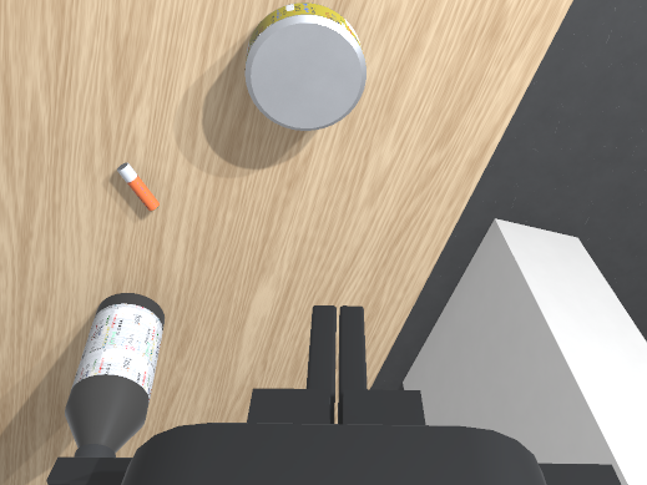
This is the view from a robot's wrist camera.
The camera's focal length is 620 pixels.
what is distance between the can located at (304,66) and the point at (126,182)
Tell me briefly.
Straight line: 18.6 centimeters.
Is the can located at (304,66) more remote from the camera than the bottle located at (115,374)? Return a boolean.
false
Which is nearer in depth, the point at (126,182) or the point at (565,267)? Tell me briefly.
Should be the point at (126,182).
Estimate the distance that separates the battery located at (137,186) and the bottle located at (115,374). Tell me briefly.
~15.3 centimeters
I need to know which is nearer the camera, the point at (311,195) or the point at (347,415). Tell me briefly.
The point at (347,415), by the look of it.
